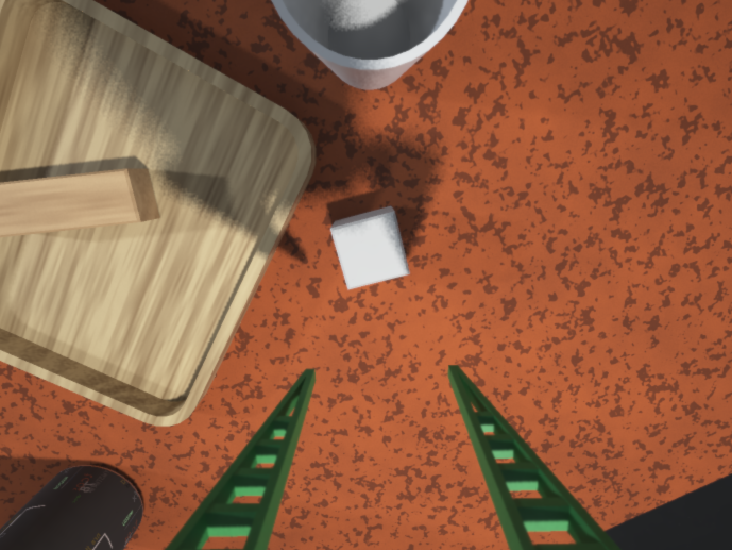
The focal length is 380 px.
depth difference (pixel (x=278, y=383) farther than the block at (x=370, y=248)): 0.056 metres.
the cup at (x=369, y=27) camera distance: 0.190 metres.
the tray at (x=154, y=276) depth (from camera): 0.225 metres.
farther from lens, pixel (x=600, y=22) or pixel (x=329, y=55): Pixel (x=600, y=22).
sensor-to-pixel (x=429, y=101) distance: 0.203 metres.
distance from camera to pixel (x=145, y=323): 0.233 metres.
